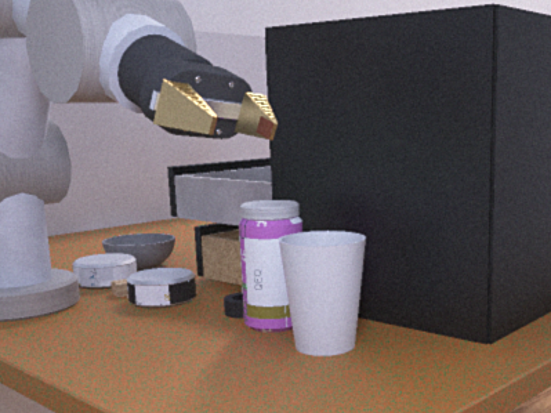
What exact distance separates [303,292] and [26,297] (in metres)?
0.373

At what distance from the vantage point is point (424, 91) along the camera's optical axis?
744 millimetres

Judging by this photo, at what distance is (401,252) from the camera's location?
31.05 inches

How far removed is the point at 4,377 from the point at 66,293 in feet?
0.610

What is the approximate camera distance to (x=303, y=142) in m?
0.874

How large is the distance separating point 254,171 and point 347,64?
0.391m

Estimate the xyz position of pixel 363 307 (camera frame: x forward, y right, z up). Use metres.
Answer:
(0.836, 0.102, -0.117)

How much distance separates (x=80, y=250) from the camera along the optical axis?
1.343m

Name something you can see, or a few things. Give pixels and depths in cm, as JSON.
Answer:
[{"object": "can", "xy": [104, 270], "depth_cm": 104.0}, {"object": "jar", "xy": [265, 263], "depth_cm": 79.0}, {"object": "bowl", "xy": [142, 252], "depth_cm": 113.0}]

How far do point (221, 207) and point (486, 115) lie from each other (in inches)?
16.91

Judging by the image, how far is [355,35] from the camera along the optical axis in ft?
2.624

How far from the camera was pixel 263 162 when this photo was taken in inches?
47.07

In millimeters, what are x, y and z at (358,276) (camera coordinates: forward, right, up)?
(718, 82, -70)

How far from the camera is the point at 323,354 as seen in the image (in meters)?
0.719

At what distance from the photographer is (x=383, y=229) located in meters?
0.803
